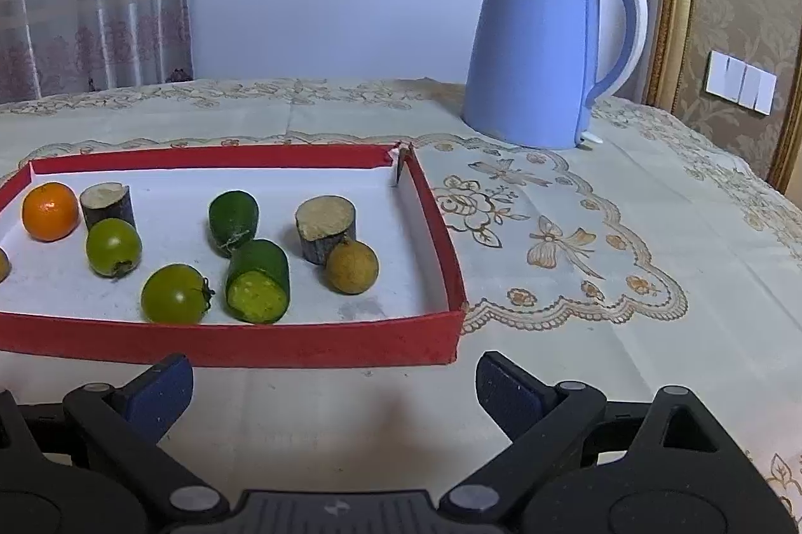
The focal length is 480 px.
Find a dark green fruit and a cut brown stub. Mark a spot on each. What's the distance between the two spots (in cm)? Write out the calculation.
Dark green fruit: pixel (235, 210), depth ≈ 28.4 cm
Cut brown stub: pixel (326, 219), depth ≈ 27.3 cm
Gap in the image plane ≈ 5.6 cm
Depth gap = 28.4 - 27.3 = 1.1 cm
Total distance = √(gap in the image plane² + depth gap²) = √(5.6² + 1.1²) = 5.7 cm
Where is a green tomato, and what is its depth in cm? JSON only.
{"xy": [175, 293], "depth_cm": 22.1}
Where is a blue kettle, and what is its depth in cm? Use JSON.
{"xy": [535, 87], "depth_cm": 45.2}
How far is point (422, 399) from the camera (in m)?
0.206
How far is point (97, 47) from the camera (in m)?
1.046
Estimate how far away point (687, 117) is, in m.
0.751
